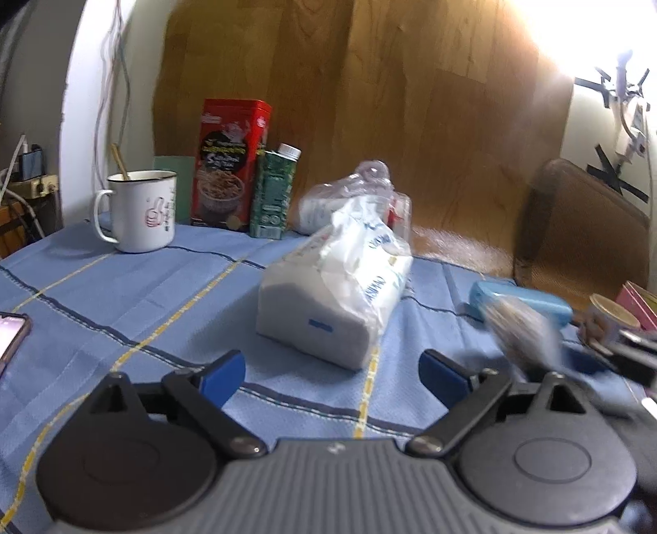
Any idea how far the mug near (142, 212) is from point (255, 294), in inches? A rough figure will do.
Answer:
around 7 inches
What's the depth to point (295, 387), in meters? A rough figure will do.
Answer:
around 0.18 meters
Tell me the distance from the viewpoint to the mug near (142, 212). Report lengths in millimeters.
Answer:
around 278 millimeters
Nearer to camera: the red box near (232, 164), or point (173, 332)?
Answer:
point (173, 332)
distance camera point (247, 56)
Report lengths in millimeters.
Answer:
around 397 millimeters
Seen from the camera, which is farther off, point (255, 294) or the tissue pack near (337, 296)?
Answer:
point (255, 294)
